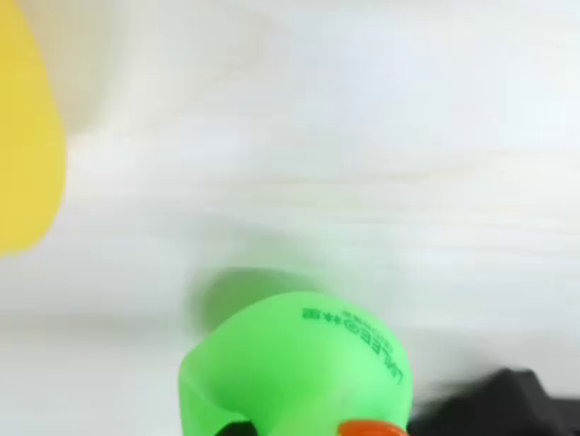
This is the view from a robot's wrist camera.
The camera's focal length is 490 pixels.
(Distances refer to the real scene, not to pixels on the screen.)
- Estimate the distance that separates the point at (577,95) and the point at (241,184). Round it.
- ~8 centimeters
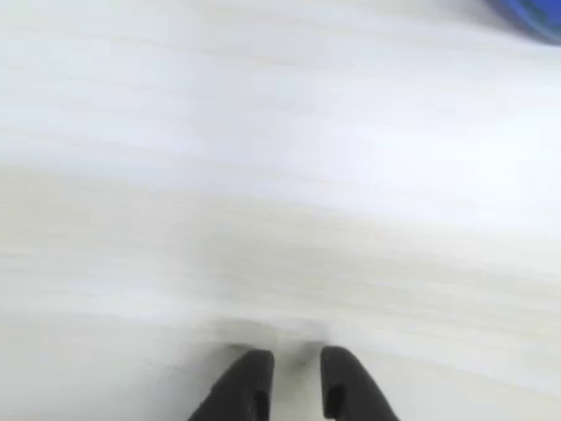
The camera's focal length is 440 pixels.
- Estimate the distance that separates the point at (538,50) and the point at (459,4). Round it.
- ~3 centimeters
